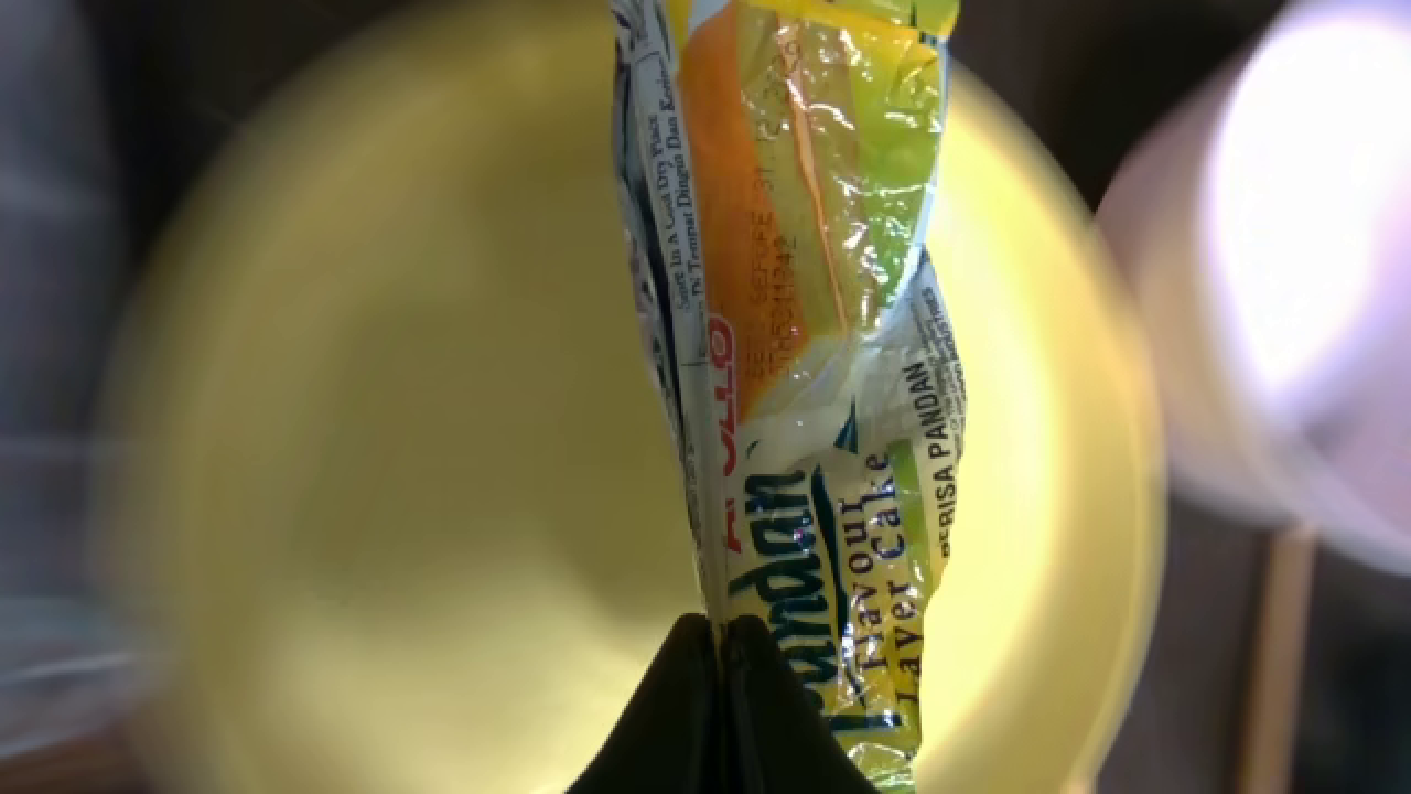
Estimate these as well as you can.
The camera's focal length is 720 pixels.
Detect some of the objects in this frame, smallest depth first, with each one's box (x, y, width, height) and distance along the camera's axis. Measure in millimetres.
1. clear plastic container: [0, 0, 128, 763], 118 mm
2. yellow round bowl: [110, 2, 1054, 792], 133 mm
3. brown wooden stick: [1237, 525, 81, 269], 184 mm
4. white cup: [1098, 0, 313, 573], 190 mm

